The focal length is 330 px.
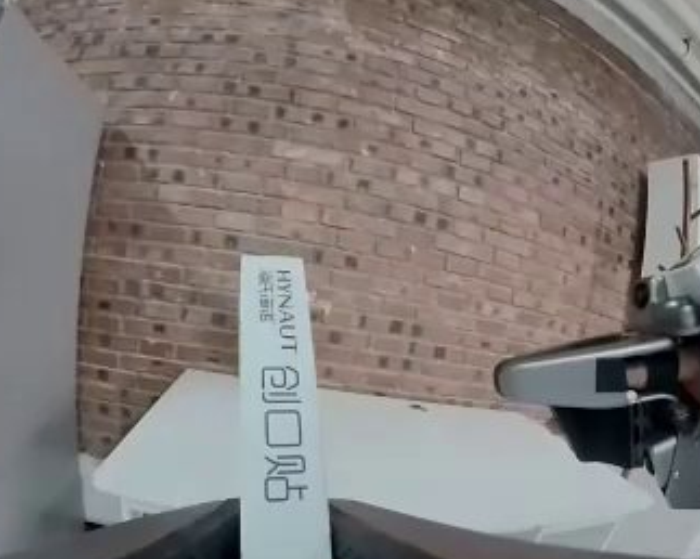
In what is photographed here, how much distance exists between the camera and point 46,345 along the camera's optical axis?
1.907 feet

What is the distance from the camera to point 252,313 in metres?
0.105

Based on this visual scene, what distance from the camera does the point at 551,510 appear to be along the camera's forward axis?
1.788 feet

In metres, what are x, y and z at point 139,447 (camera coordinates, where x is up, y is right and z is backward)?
(-0.281, -0.353, -0.432)

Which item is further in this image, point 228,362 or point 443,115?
point 443,115

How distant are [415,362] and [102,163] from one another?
1177 mm

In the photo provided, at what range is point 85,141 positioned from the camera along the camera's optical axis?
2.237 ft

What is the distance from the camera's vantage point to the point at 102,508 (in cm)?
76.8

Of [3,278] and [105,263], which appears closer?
[3,278]

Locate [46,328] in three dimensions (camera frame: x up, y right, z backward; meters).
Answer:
(-0.089, -0.732, -0.582)

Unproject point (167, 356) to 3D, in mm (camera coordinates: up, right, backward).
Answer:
(-222, -548, -868)

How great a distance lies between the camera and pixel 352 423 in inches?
30.67

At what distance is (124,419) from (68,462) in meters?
0.234

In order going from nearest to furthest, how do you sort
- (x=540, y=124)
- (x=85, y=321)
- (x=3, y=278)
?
1. (x=3, y=278)
2. (x=85, y=321)
3. (x=540, y=124)

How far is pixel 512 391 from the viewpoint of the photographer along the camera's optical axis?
0.650 ft

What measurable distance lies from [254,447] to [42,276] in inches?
32.62

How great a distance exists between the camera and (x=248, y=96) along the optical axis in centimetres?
92.7

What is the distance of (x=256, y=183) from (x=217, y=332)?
0.461m

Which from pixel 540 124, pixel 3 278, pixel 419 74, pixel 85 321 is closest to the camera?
pixel 3 278

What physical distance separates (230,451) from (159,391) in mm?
513

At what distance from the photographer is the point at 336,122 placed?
99.6 cm

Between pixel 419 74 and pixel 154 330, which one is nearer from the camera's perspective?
pixel 154 330

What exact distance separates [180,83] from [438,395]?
1.317 m
